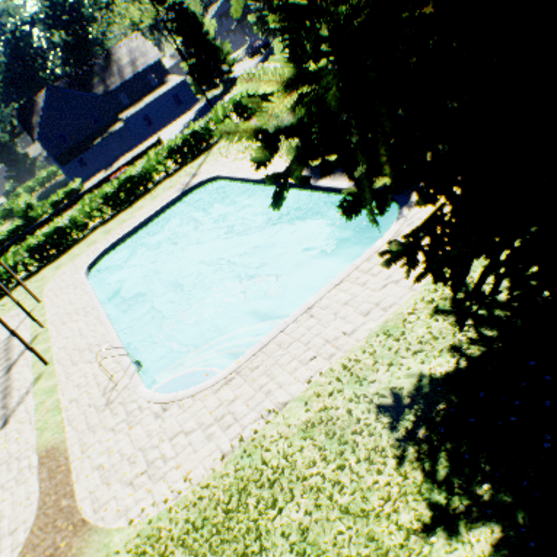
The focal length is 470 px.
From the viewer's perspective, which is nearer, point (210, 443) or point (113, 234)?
point (210, 443)

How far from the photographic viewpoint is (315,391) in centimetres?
963

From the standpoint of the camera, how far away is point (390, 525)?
6525 mm

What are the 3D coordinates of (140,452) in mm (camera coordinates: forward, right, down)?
(10875, -3320, 4244)

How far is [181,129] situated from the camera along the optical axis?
2190 inches

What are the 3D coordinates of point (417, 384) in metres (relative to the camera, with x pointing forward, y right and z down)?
(8.46, 2.59, 1.99)

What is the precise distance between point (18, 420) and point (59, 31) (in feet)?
237

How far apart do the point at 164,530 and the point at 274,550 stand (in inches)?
106

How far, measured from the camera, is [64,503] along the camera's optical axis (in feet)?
35.2

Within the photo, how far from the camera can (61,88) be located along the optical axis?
2533 inches

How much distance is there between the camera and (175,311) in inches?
904

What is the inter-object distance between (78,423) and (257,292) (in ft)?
28.9

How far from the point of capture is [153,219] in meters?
29.9

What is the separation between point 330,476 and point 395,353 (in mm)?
2890

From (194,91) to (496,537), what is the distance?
7625cm

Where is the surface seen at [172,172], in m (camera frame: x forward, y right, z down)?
(37.30, -8.15, -7.92)

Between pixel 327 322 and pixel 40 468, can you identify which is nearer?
pixel 327 322

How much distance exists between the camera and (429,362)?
865 cm

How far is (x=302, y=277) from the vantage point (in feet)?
61.0

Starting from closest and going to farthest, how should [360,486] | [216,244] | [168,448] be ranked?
[360,486] < [168,448] < [216,244]

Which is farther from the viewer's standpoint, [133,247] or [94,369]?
[133,247]

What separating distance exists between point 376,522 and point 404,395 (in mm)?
2440

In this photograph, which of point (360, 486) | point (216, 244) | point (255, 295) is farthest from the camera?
point (216, 244)
